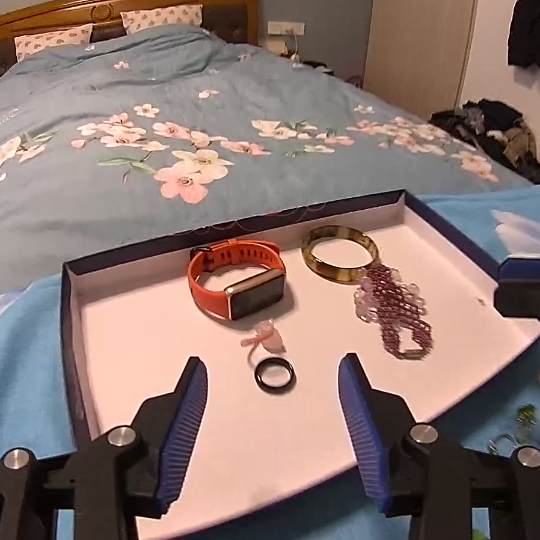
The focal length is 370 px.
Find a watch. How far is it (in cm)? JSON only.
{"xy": [259, 291], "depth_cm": 23.1}
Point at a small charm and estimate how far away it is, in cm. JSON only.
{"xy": [386, 302], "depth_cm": 23.6}
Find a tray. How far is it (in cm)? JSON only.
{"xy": [132, 323], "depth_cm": 22.6}
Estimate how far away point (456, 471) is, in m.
0.06
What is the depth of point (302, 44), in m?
2.12
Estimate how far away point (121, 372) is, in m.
0.20
